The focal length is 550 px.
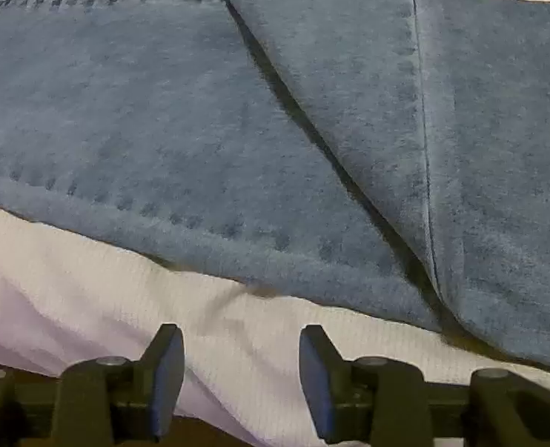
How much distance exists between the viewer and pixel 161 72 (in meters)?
0.341

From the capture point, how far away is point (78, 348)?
12.47 inches

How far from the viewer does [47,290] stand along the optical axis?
323mm

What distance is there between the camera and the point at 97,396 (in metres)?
0.089

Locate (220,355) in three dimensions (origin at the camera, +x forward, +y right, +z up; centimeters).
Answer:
(30.4, -3.0, -7.4)

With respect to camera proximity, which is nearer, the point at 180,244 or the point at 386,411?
the point at 386,411

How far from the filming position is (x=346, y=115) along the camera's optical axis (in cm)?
31.1

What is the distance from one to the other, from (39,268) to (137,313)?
74 mm

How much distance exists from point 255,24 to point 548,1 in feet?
0.651

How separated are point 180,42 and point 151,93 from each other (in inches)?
1.58

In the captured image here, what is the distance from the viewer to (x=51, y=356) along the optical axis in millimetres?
325

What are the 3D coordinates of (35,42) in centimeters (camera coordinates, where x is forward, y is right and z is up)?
(36.5, -17.5, 13.3)

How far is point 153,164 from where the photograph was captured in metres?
0.327

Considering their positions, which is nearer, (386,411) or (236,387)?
(386,411)

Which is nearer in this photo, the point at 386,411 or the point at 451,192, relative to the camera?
the point at 386,411

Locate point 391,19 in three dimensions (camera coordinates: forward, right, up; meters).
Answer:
(0.329, 0.074, 0.129)

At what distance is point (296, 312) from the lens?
0.300 meters

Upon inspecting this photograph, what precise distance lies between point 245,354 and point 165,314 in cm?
5.1

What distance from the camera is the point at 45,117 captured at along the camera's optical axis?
0.347m

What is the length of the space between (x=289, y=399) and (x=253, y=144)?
14.8 cm

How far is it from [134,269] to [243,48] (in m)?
0.153
